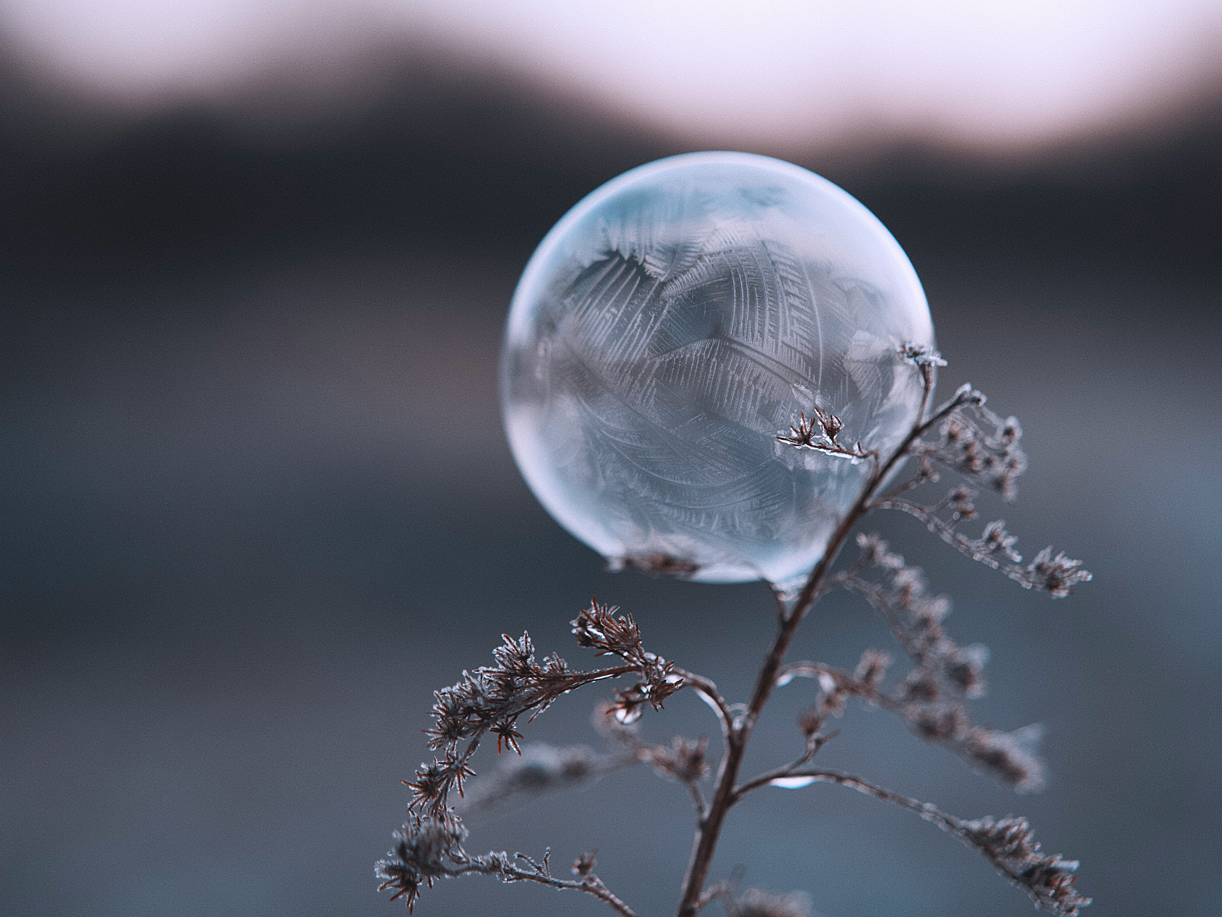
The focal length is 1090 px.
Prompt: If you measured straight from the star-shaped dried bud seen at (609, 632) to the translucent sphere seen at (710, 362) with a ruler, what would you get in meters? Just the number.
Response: 0.03

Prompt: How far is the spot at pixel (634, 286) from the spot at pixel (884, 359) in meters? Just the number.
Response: 0.03

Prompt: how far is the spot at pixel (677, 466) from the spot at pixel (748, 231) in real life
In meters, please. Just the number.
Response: 0.03

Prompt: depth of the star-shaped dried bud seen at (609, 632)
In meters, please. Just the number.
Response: 0.13

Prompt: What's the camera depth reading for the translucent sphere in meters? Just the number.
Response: 0.13

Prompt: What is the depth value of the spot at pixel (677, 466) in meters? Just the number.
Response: 0.13

